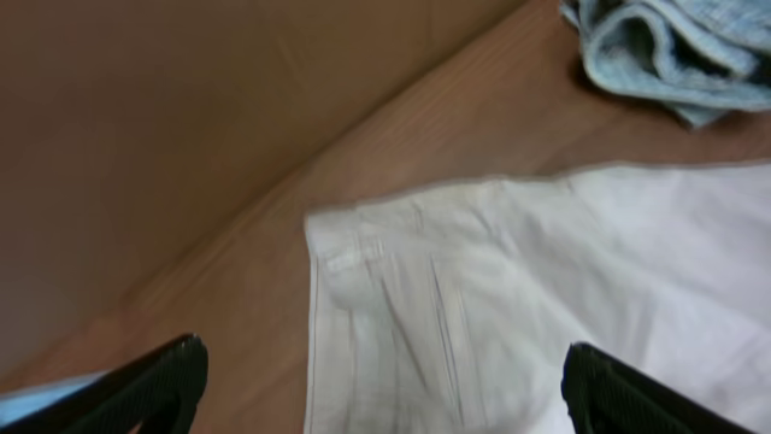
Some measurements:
(1) Lateral shift needed to align the end effector with the beige cloth at <477, 273>? Give it in centimeters.
Solution: Right by 8.4 centimeters
